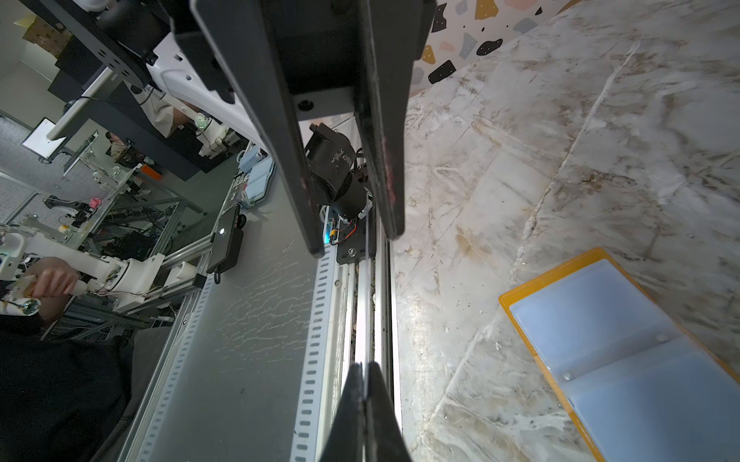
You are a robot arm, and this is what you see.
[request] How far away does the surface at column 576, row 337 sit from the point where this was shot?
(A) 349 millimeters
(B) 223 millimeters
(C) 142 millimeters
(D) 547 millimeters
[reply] (B) 223 millimeters
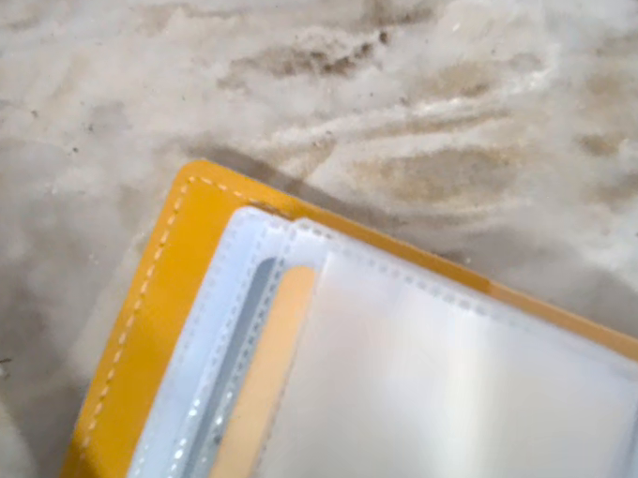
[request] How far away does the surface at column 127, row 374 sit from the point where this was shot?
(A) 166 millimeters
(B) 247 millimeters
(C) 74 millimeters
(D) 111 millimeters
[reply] (D) 111 millimeters
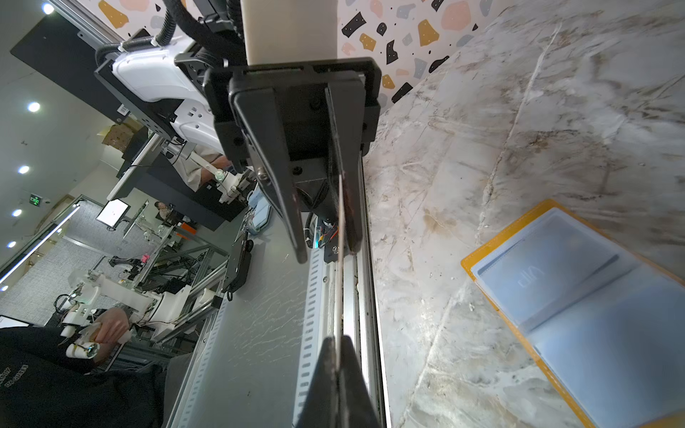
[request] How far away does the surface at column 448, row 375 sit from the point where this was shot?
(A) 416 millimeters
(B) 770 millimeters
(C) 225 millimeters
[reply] (C) 225 millimeters
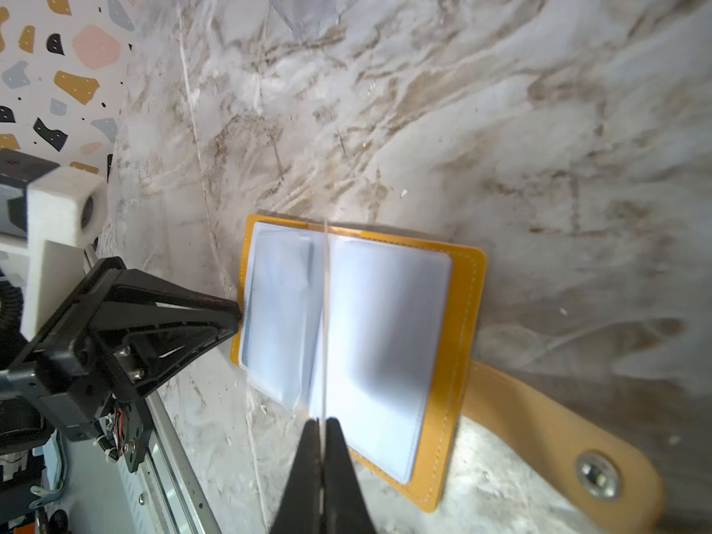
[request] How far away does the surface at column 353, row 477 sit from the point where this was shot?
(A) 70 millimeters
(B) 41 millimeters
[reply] (A) 70 millimeters
